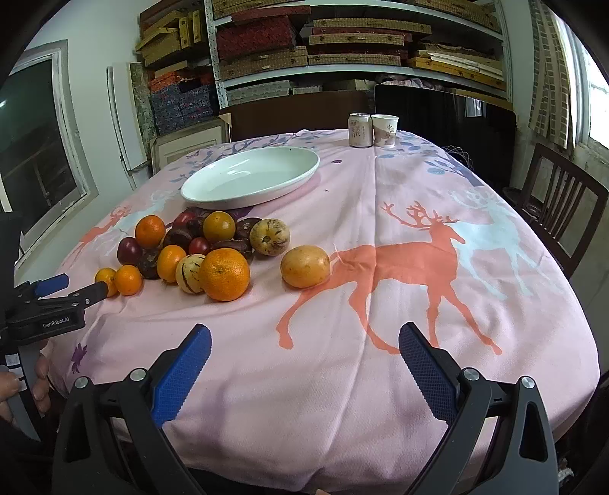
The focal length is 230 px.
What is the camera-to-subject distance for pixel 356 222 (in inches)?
10.93

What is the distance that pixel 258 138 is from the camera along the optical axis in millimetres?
730

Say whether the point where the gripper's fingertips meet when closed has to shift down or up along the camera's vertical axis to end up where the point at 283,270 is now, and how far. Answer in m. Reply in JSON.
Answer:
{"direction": "up", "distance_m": 0.027}

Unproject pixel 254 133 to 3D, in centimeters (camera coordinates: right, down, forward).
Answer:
(-31.5, -76.7, 126.1)

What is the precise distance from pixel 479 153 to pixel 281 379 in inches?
61.66

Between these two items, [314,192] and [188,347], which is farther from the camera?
[314,192]

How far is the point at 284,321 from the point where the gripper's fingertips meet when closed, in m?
0.050

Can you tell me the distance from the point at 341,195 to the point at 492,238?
226 millimetres

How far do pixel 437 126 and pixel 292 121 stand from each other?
0.842 meters

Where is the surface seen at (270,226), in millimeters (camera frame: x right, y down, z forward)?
(-36, -33, 231)

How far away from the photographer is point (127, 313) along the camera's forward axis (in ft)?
0.642

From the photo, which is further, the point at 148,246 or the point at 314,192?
the point at 314,192

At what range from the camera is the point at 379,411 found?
110mm

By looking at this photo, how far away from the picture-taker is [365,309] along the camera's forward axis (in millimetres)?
178

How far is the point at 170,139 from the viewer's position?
4.129ft

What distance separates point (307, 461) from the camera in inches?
3.55

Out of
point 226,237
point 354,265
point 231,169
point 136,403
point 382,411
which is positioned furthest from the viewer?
point 231,169

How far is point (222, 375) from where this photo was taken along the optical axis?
138 mm

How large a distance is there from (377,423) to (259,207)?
0.307m

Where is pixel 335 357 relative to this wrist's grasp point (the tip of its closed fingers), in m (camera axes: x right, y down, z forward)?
(0.018, 0.029, 0.017)

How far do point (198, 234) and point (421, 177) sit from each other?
14.20 inches

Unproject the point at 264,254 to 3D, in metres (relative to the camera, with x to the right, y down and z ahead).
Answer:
(-0.043, -0.006, 0.240)

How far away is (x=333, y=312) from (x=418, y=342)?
0.316 feet

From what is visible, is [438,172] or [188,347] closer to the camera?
[188,347]

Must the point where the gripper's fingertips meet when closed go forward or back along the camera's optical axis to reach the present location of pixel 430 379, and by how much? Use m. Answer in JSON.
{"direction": "back", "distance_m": 0.057}

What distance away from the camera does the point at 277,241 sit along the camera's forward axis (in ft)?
0.759

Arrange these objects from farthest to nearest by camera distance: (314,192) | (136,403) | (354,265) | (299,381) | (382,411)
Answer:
(314,192) → (354,265) → (299,381) → (382,411) → (136,403)
